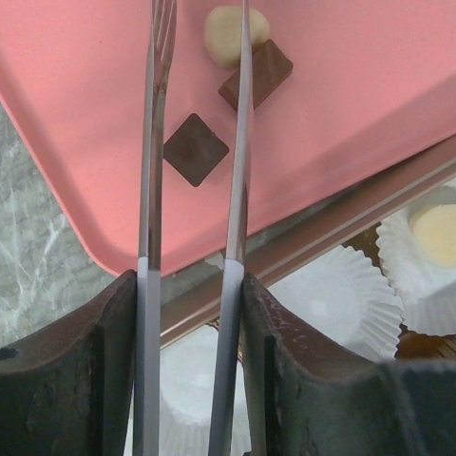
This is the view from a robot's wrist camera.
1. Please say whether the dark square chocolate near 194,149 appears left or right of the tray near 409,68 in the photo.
Left
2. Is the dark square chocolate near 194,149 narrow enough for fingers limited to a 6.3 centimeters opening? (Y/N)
Y
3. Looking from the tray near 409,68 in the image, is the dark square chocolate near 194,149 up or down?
Down
